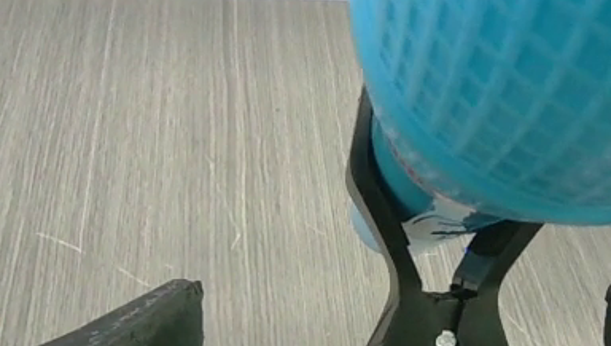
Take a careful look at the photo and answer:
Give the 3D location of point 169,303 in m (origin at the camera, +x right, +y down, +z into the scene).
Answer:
(-0.025, 0.025, 0.133)

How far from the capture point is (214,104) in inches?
19.02

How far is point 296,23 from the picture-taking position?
0.550 m

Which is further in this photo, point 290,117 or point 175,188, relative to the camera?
point 290,117

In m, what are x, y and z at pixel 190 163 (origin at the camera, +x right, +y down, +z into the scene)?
(-0.070, -0.005, 0.446)

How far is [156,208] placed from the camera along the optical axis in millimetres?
422

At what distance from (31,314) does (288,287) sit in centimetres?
13.1

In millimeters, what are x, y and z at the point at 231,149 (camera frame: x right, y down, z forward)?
(-45, -15, 456)

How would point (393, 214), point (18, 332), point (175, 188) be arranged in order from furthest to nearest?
point (175, 188) > point (18, 332) > point (393, 214)

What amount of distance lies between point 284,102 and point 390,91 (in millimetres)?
407

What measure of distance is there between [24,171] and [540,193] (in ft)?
1.338

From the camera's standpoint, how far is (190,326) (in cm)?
14.6

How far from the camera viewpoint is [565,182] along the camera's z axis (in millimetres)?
73

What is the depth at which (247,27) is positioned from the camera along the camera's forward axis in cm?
54.2

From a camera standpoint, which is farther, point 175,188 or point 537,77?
point 175,188

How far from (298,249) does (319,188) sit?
0.048 m

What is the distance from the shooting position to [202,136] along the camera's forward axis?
462 millimetres

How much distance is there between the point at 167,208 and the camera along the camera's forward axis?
0.422m

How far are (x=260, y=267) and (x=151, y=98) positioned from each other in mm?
156

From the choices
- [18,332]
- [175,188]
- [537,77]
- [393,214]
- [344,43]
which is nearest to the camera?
[537,77]

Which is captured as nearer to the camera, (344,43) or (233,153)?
(233,153)

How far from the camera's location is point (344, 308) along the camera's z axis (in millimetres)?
378
